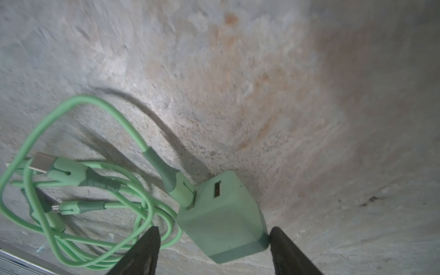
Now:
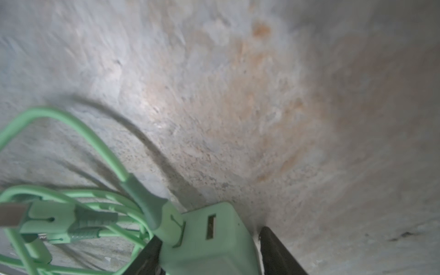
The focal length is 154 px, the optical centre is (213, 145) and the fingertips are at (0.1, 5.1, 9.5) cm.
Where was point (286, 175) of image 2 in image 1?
[263, 142]
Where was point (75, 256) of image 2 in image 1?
[81, 233]
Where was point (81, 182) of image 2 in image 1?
[91, 154]
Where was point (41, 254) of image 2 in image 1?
[56, 224]
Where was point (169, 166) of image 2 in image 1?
[165, 136]
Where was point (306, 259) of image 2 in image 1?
[291, 229]
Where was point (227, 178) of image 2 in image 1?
[214, 146]
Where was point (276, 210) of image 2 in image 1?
[257, 177]
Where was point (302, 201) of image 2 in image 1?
[279, 167]
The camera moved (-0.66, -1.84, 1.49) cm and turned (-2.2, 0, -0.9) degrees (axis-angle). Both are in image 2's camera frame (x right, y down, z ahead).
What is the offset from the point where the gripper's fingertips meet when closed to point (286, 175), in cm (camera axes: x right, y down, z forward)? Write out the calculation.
In image 1: (263, 142)
Lens distortion: small
Corrected for the turn = (263, 142) rotated by (2.2, 0, 0.9) degrees = (263, 137)
Shift in y = 137 - 175 = -38 px
Pixels from centre = 137 - 145 = -8 px
Depth = (focal length * move down - pixels from centre * move ahead) / shift = (154 * (-1.84) - (-8) * 1.49) / (-38) = (-283.36 - (-11.92)) / (-38) = -271.44 / (-38) = 7.1 cm
Right of the camera = (x - centre x) * depth / focal length = (286 - 213) * 7.1 / 154 = 3.4 cm
Down from the camera = (y - centre y) * depth / focal length = (175 - 145) * 7.1 / 154 = 1.4 cm
Offset = (right, down, depth) - fingertips = (3.4, 1.4, 7.1) - (0.1, 5.1, 9.5) = (3.3, -3.7, -2.4) cm
Would the fingertips close on that exact spot? no
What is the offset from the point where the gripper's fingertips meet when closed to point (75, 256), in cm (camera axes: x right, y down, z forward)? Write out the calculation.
In image 1: (81, 233)
Lens distortion: small
Corrected for the turn = (81, 233) rotated by (2.2, 0, 0.9) degrees = (82, 223)
Shift in y = 223 - 256 = -33 px
Pixels from centre = 223 - 145 = 78 px
Depth = (focal length * move down - pixels from centre * move ahead) / shift = (154 * (-1.84) - 78 * 1.49) / (-33) = (-283.36 - 116.22) / (-33) = -399.58 / (-33) = 12.1 cm
Right of the camera ~ -10.9 cm
Down from the camera ~ 8.1 cm
Offset = (right, down, depth) - fingertips = (-10.9, 8.1, 12.1) - (0.1, 5.1, 9.5) = (-11.0, 3.0, 2.6) cm
Would the fingertips close on that exact spot? no
